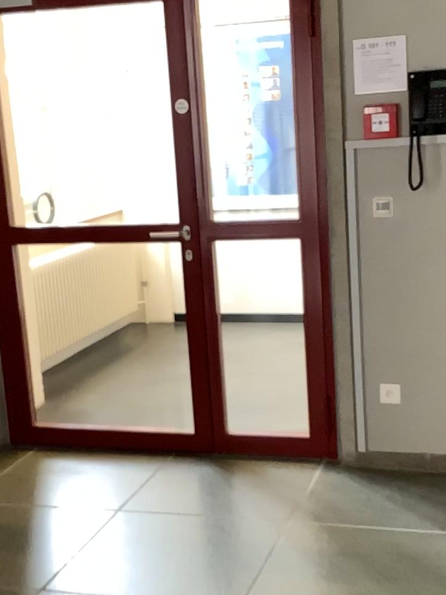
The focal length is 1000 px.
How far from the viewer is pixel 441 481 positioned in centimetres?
417

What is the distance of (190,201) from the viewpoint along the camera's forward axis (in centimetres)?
447

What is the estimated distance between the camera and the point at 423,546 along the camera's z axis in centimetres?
357

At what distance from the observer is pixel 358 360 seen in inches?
170

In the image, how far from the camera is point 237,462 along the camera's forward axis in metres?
4.53

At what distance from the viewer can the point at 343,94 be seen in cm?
410

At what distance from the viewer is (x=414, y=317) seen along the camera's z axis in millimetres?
4209

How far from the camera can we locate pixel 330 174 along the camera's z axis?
420 cm

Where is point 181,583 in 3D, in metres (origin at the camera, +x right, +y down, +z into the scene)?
(-0.14, 0.99, 3.42)

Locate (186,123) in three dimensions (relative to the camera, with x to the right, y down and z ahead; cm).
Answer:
(-16, -76, 437)

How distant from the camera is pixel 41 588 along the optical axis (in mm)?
3441

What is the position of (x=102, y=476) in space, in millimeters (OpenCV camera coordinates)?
(-544, 808, 4489)
